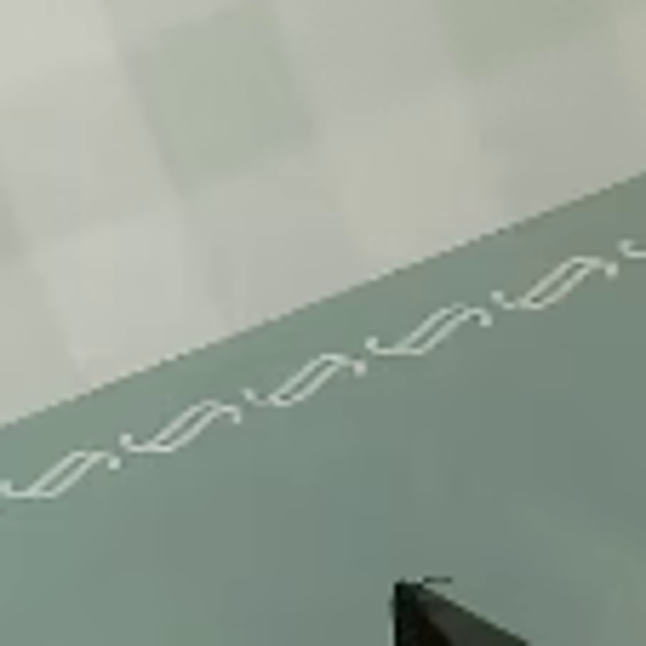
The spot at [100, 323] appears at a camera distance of 35.8 centimetres.
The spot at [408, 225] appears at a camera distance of 36.5 centimetres.
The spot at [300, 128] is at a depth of 35.7 centimetres.
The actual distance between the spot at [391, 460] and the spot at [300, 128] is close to 9.2 centimetres.
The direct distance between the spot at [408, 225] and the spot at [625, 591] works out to 12.0 centimetres.
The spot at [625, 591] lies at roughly 39.0 centimetres from the camera.
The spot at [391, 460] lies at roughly 37.5 centimetres from the camera.
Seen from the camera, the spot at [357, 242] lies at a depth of 36.4 centimetres.
